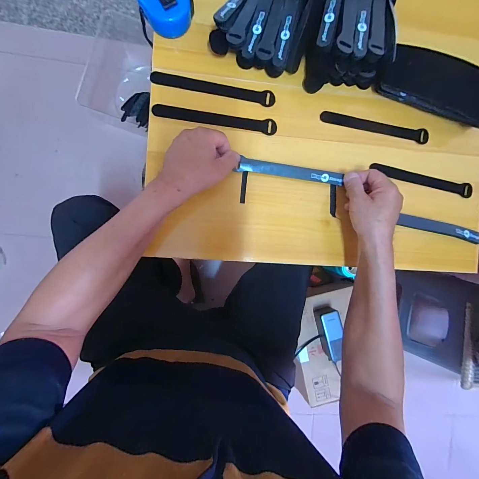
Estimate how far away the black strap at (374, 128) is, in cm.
42.7
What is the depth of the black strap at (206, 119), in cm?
40.2
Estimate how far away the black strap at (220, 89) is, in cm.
40.2
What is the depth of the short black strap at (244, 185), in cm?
40.7
